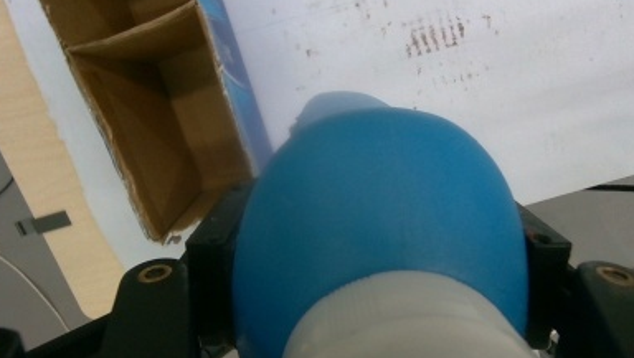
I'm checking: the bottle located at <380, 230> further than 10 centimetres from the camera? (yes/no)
No
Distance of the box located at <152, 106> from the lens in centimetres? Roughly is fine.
37 centimetres
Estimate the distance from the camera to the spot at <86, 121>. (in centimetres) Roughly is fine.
43 centimetres
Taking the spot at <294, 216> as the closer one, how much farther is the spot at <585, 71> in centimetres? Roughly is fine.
39 centimetres
